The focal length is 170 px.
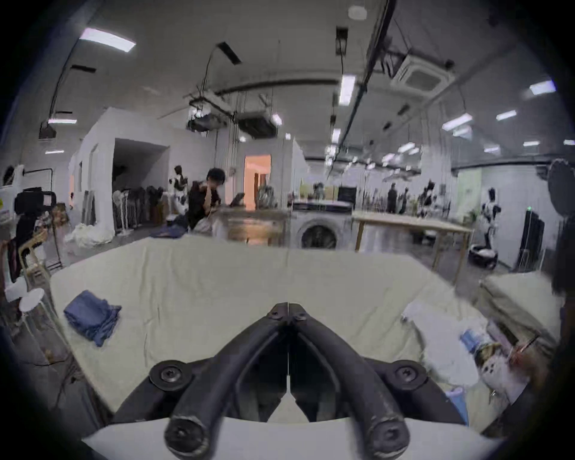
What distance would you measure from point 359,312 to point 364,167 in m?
8.596

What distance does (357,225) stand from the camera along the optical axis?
1.639 metres

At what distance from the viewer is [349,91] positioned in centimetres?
289.1

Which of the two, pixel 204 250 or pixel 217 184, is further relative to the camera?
pixel 217 184

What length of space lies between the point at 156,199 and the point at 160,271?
4.581m

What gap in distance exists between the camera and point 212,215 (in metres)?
1.890

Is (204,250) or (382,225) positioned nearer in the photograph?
(204,250)

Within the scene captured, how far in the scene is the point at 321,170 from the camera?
26.627ft

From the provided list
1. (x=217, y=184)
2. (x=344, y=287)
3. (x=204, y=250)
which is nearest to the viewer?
(x=344, y=287)

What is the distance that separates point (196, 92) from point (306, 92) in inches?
172.37

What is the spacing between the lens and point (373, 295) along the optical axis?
0.589m

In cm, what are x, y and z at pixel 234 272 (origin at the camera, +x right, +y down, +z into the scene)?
(-24.7, 19.4, 74.9)

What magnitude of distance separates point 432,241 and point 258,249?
4313 mm

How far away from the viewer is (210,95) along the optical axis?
10.276 feet

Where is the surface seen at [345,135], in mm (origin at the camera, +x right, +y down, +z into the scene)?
(2519, -4151, 6437)

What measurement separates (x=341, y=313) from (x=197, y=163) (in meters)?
6.515

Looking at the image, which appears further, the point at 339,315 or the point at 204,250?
the point at 204,250

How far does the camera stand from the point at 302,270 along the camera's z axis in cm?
80.3

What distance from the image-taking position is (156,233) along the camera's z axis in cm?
110.3

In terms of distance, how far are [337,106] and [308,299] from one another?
8.653 metres

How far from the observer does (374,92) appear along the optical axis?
4.677 meters

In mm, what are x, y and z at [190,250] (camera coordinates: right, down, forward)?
(-598, 125, 940)

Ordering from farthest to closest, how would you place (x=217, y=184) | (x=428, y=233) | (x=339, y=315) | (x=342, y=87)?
1. (x=428, y=233)
2. (x=342, y=87)
3. (x=217, y=184)
4. (x=339, y=315)
